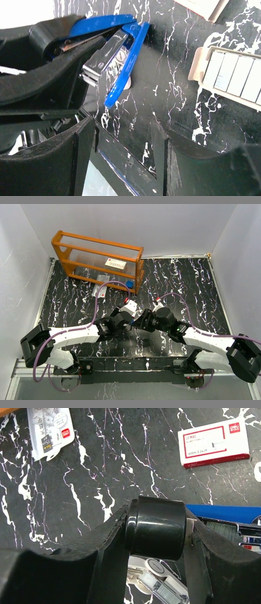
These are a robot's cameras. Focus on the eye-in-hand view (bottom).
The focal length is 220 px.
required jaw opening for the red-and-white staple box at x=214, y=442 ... 0.040 m
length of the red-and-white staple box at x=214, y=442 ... 0.067 m
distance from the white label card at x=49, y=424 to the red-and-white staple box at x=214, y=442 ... 0.255 m
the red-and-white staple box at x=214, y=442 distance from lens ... 0.217 m
